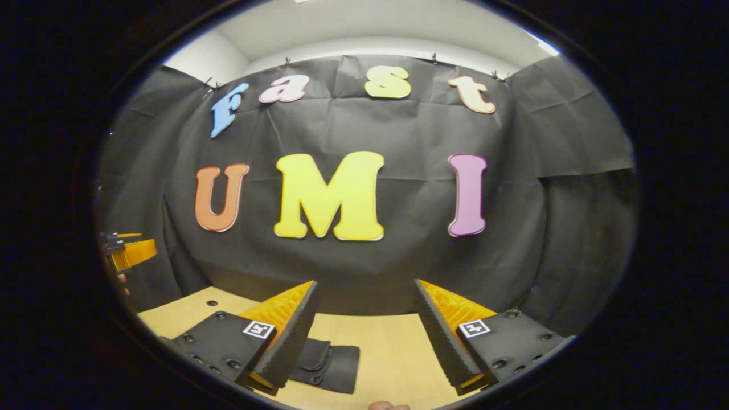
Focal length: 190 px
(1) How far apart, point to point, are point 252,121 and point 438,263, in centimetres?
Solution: 107.4 cm
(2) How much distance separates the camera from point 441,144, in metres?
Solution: 0.669 m
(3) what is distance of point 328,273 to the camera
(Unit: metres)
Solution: 0.703 m
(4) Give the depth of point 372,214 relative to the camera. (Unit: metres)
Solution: 0.690 m
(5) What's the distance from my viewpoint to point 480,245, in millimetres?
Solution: 684 mm
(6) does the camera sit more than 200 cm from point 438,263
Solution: no
